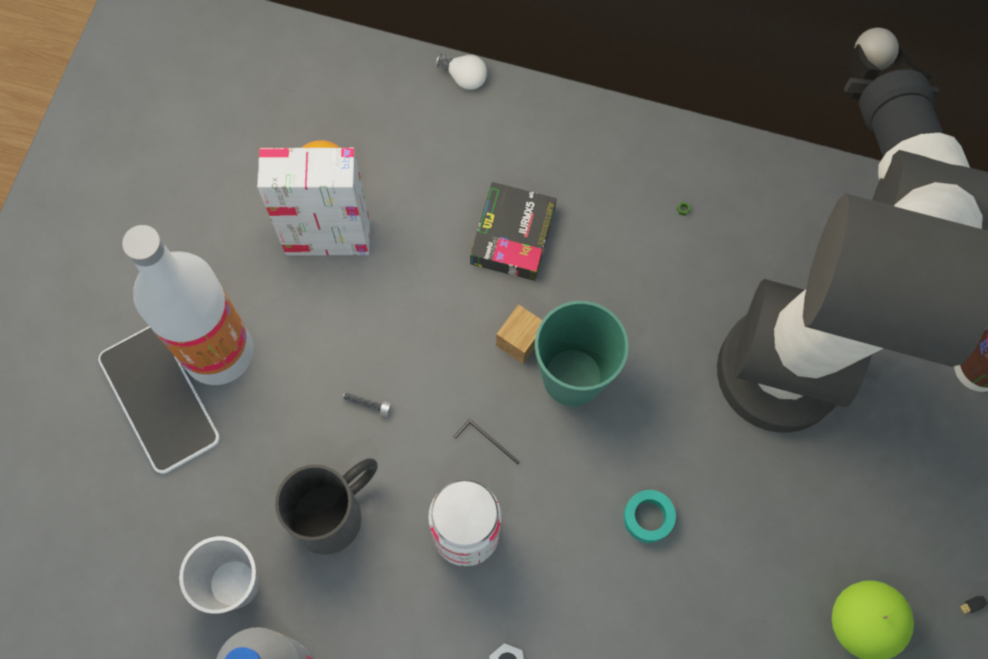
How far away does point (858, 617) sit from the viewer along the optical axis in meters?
1.118

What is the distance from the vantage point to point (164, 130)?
1340mm

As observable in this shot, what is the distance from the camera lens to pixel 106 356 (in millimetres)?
1247

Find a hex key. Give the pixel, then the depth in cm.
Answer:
(486,436), 123.1 cm

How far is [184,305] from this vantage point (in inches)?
41.49

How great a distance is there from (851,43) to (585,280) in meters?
0.420

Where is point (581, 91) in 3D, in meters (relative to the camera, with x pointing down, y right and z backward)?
(-0.273, 0.101, -1.362)

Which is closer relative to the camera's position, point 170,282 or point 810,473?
point 170,282

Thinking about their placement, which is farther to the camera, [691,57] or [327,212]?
[691,57]

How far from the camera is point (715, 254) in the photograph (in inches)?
51.22

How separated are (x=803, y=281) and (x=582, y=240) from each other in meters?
0.244

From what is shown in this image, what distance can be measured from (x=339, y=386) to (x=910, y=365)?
607 mm

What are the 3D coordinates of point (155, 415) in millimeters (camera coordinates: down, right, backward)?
(89, -350, -1228)

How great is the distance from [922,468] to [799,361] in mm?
256

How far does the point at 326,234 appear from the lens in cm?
123.8

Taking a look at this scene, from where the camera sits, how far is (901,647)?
1.120 m

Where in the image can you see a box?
(512,231)

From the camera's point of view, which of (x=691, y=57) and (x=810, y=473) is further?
(x=691, y=57)

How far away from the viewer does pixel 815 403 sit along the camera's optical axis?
1.213 metres
